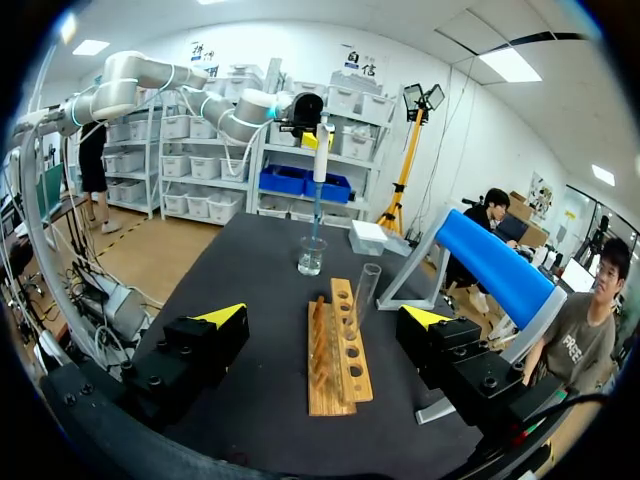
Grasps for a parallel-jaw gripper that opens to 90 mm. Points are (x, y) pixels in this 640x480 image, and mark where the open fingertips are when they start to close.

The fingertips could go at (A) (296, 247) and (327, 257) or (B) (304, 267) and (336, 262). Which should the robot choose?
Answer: A

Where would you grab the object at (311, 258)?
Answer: [[294, 250], [328, 256]]

